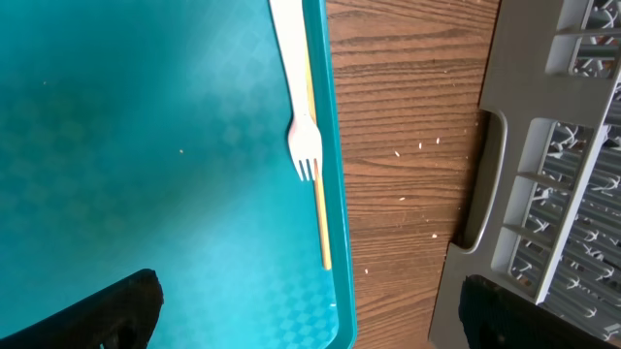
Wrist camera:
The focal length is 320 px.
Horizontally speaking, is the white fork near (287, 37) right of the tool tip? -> No.
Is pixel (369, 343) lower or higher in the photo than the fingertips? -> Lower.
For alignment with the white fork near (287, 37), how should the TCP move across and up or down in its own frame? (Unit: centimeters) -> Left: 1.6 cm and up: 6.2 cm.
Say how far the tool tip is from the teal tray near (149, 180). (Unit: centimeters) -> ~17.8 cm.
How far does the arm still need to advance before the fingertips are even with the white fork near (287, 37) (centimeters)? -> ~16.6 cm.
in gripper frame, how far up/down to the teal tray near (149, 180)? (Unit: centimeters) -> Down: 3.2 cm.
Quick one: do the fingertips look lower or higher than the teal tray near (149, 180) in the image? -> Lower.
